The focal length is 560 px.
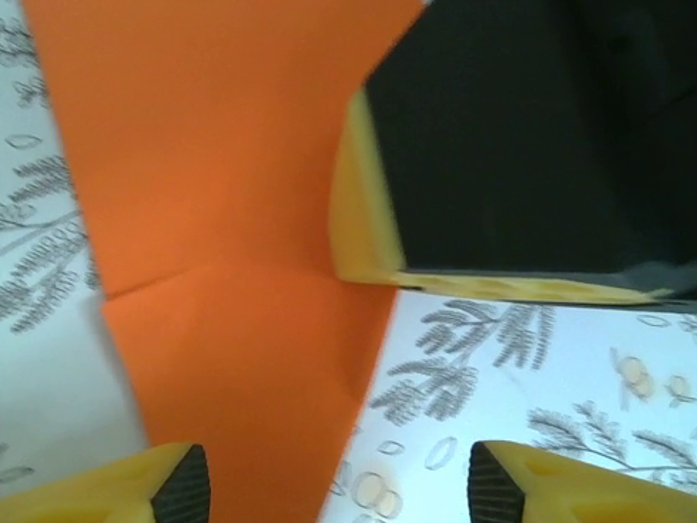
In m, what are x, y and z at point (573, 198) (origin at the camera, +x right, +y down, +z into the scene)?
(0.028, -0.008, 0.071)

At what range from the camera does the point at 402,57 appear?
9.3 centimetres

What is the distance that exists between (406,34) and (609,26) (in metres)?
0.03

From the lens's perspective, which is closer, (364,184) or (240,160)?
(364,184)

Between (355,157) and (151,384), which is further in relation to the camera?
(151,384)

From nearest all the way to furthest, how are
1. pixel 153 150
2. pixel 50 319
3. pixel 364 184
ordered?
1. pixel 364 184
2. pixel 50 319
3. pixel 153 150

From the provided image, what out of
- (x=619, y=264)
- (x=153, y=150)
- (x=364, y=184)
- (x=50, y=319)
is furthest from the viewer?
(x=153, y=150)

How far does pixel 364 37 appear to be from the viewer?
180 millimetres

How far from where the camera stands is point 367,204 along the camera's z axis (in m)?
0.09

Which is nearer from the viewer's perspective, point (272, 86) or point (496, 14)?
point (496, 14)

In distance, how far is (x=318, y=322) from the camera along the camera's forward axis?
0.483 ft

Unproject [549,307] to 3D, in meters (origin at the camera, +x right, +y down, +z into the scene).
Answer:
(0.064, 0.014, 0.178)

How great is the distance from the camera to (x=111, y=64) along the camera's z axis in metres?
0.14

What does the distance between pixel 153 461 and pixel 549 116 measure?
0.244ft

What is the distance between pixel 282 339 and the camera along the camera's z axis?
14.2cm

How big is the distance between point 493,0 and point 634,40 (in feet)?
0.07

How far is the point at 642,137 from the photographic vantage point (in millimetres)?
73

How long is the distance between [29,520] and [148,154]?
9.8 centimetres

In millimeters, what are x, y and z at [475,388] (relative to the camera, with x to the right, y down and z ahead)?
(36, 36, 160)

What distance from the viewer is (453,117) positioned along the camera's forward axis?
3.33 inches

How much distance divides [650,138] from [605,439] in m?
0.13

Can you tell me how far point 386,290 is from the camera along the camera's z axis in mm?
157

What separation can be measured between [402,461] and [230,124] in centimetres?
10.2
